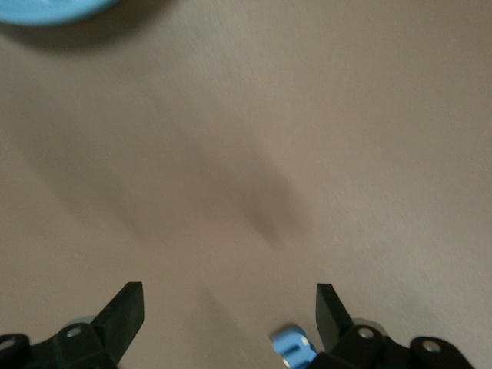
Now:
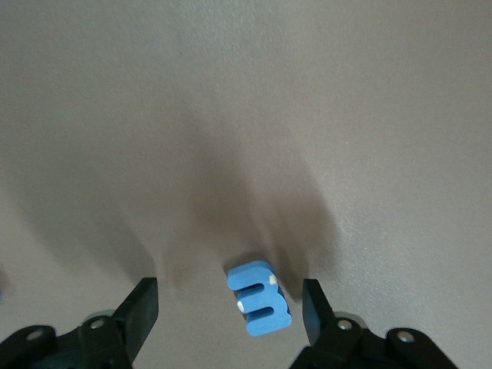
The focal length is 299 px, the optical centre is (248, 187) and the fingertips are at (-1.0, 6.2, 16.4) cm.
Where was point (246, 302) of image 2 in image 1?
[289, 360]
